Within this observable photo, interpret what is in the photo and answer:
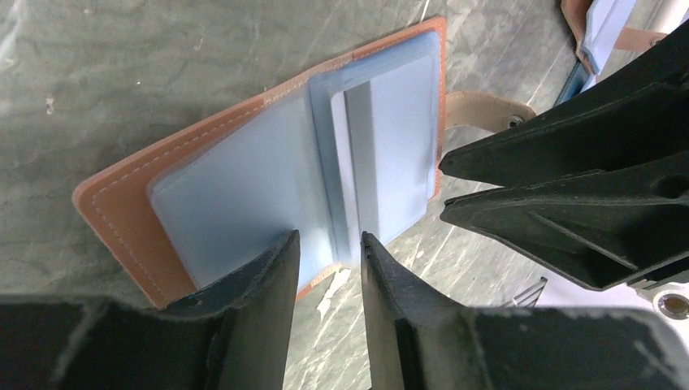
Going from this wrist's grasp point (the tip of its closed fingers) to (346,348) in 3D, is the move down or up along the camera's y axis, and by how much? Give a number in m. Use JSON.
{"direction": "down", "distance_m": 0.086}

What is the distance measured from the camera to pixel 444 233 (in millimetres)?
268

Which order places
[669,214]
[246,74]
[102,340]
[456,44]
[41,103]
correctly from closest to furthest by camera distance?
[102,340] < [41,103] < [246,74] < [669,214] < [456,44]

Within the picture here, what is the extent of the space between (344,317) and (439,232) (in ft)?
0.311

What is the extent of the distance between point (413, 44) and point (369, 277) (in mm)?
98

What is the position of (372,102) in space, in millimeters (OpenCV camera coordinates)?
(11, -37, 136)

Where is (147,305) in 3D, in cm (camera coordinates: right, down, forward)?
(-6.9, 3.8, 12.2)

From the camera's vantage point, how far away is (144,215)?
0.326 feet

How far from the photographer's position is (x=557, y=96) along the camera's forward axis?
311 millimetres

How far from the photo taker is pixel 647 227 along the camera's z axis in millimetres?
142

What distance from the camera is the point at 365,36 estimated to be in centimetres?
13.7

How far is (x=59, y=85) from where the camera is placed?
82mm

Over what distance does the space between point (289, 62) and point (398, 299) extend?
0.087 metres

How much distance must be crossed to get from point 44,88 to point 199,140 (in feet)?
0.122

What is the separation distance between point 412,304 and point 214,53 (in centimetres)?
8.8

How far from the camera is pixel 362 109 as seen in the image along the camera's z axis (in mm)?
134

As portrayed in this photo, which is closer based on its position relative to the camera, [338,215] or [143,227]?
[143,227]

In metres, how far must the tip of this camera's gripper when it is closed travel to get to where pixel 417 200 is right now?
0.063

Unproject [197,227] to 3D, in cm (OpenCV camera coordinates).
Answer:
(-4.7, 1.0, 11.2)

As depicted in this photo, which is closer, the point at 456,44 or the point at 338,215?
the point at 338,215

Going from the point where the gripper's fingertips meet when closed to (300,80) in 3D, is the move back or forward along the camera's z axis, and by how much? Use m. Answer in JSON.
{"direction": "back", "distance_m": 0.024}

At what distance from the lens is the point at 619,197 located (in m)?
0.127

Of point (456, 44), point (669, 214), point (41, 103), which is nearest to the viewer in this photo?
point (41, 103)

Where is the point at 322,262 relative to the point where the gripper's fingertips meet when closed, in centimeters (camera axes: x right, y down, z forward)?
(-0.4, 1.4, 1.7)

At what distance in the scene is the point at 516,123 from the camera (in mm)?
180

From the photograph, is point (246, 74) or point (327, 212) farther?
point (327, 212)

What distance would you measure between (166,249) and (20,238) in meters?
0.034
